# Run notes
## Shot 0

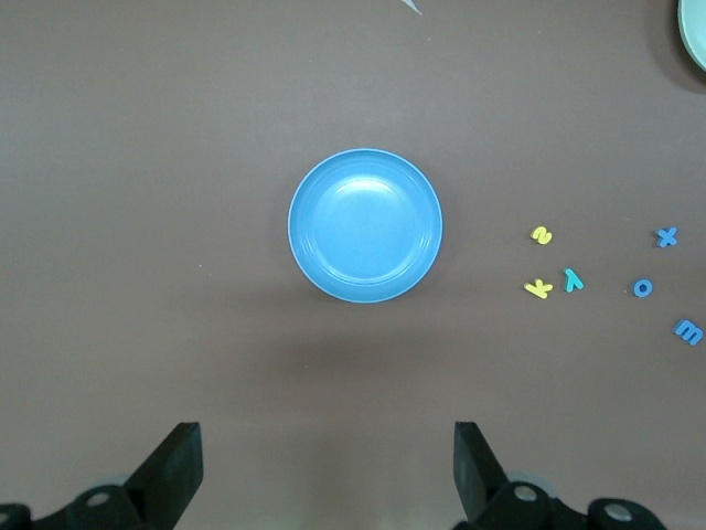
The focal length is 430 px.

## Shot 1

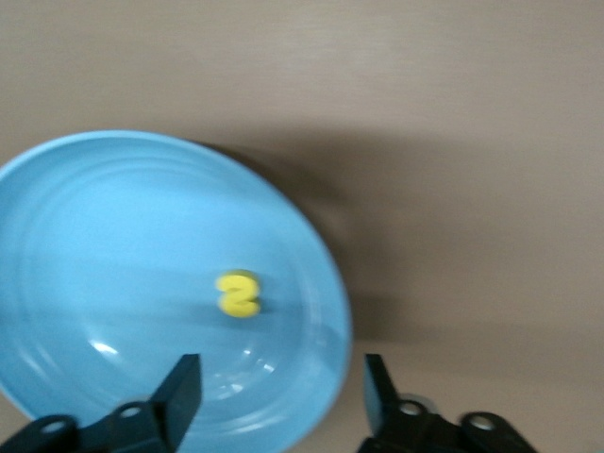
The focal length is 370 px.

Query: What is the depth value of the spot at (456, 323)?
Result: 20 cm.
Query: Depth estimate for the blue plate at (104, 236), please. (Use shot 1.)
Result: 18 cm.
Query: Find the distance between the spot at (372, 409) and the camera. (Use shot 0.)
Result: 62 cm.
